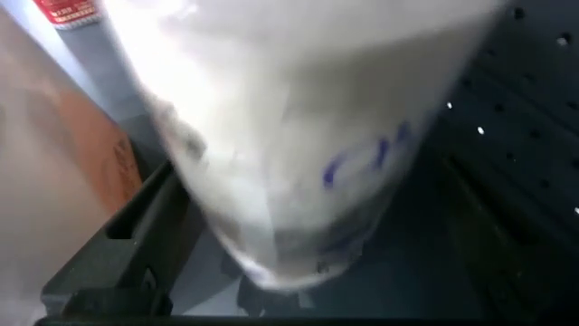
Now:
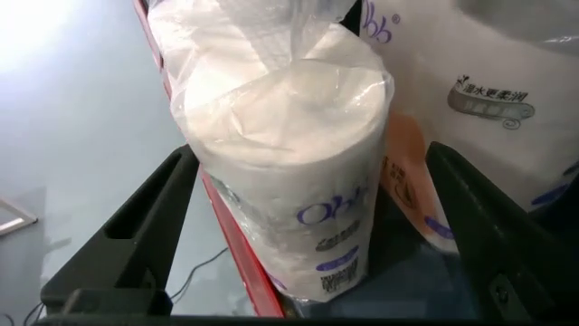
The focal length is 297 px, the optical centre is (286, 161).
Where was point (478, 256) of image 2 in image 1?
on the gripper
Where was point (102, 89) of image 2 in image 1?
out of view
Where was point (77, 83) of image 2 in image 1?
out of view
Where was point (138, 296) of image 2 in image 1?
on the gripper
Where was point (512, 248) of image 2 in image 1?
on the gripper
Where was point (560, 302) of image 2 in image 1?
on the gripper
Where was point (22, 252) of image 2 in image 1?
out of view
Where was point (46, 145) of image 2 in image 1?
out of view
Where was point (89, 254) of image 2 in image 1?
on the gripper
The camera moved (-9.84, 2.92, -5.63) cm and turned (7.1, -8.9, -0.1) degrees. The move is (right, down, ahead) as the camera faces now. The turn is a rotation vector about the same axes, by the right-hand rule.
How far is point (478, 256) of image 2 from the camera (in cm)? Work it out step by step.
Same point in image 1: it moves with the camera, so can't triangulate
Depth ≈ 9.0 cm
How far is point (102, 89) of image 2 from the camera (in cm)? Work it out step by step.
Same point in image 1: out of view, so can't triangulate
Depth ≈ 174.7 cm
